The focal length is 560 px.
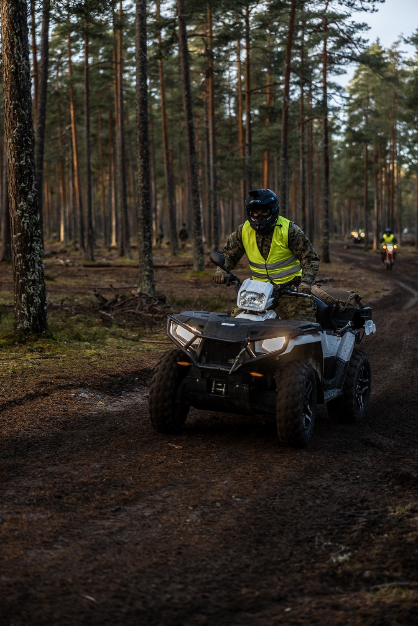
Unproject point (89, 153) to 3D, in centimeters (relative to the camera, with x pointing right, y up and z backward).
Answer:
(-661, 879, -3117)

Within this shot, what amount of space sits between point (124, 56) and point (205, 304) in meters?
30.0

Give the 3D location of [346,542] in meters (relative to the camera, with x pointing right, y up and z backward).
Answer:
(0.84, -1.41, -3.47)

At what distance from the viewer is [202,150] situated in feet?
193

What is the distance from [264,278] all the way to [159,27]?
1715cm

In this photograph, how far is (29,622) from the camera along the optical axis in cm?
265

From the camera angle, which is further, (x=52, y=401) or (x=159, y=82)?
(x=159, y=82)

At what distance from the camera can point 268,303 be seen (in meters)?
5.54

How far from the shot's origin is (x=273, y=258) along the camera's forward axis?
6.00 m

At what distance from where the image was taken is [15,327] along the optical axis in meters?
9.48

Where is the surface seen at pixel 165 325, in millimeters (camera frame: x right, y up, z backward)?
(-971, -279, -12562)

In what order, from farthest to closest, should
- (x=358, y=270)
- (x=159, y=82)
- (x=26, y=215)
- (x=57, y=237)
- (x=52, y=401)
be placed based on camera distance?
(x=57, y=237)
(x=159, y=82)
(x=358, y=270)
(x=26, y=215)
(x=52, y=401)

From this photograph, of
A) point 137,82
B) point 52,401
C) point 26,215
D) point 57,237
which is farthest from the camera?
point 57,237

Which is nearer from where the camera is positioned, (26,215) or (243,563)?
(243,563)

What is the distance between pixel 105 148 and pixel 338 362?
158 ft

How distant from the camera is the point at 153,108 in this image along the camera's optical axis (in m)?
54.4

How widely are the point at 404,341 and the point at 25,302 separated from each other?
736 centimetres

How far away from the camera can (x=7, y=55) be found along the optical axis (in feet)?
29.3

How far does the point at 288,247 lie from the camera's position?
19.8 feet

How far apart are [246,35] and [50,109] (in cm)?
2271

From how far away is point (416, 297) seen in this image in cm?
1922

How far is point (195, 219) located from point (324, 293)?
52.9ft
